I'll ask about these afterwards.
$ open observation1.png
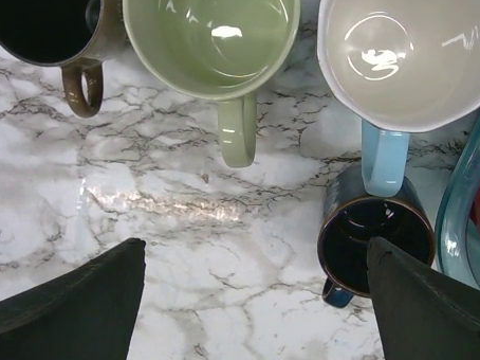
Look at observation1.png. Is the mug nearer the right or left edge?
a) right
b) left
a
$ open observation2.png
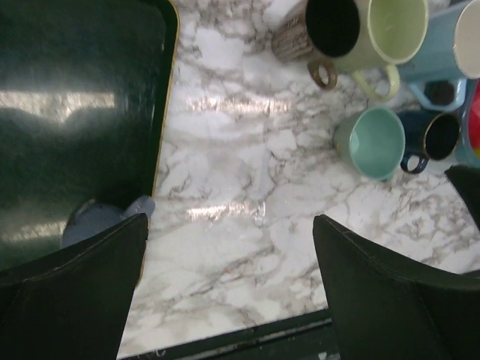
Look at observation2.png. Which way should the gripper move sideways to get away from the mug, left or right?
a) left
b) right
a
